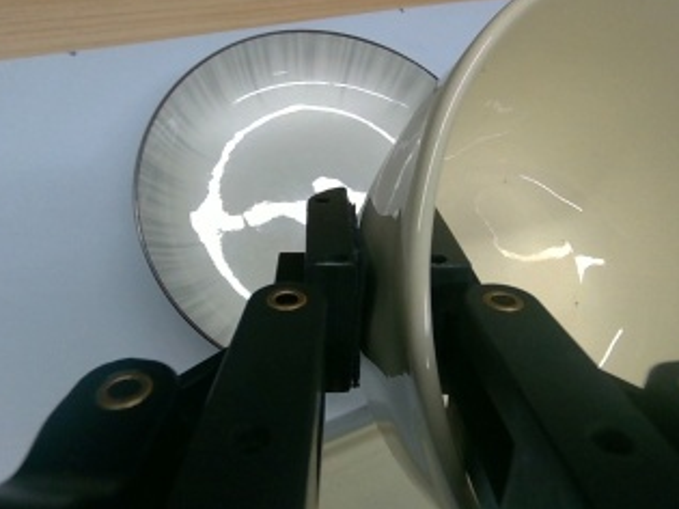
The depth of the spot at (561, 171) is 0.141 m.
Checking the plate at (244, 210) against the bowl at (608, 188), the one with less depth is the bowl.
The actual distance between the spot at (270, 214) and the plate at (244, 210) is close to 0.013 m.
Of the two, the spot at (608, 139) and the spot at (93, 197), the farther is the spot at (93, 197).
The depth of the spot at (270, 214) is 0.240 m.
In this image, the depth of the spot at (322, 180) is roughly 0.251 m.
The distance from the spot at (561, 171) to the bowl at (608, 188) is 0.015 m.
